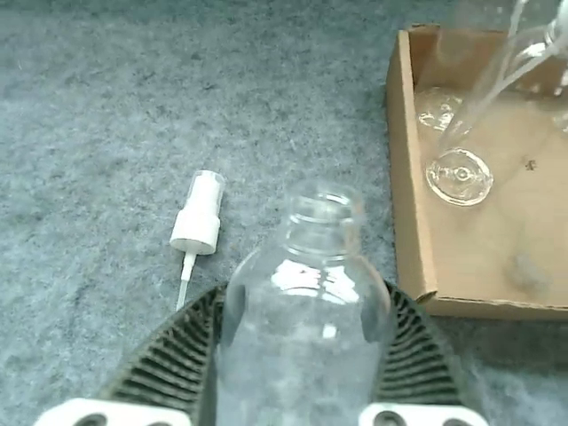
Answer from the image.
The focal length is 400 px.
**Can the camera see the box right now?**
Yep.

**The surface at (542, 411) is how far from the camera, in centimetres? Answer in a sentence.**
The depth of the surface at (542, 411) is 18.4 centimeters.

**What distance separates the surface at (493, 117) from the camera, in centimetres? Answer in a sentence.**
Judging by eye, the surface at (493, 117) is 25.0 centimeters from the camera.

